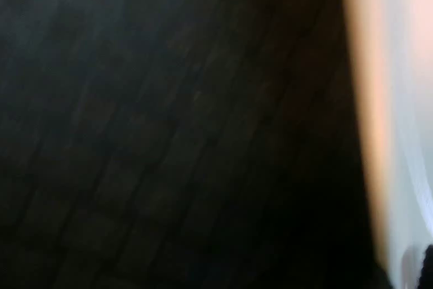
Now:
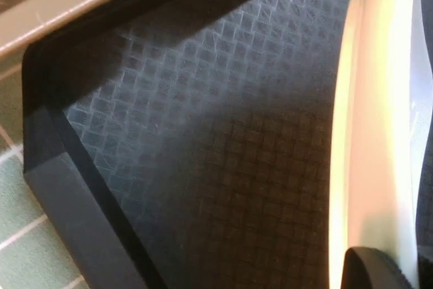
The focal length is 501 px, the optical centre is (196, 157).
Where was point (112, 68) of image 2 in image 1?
out of view
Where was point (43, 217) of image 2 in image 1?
out of view
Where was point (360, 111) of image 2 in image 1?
moved
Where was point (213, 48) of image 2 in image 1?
out of view
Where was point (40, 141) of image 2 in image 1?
out of view
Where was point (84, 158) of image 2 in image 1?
out of view
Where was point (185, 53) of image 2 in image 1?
out of view
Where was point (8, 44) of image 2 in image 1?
out of view
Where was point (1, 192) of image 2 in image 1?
out of view
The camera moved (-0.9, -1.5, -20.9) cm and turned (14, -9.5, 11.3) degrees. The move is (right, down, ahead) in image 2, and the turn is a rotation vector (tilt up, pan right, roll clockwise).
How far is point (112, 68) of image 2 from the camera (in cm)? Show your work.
Match in image 1: out of view, so can't triangulate
Depth ≈ 29.1 cm
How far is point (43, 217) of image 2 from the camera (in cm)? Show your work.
Match in image 1: out of view, so can't triangulate
Depth ≈ 27.3 cm
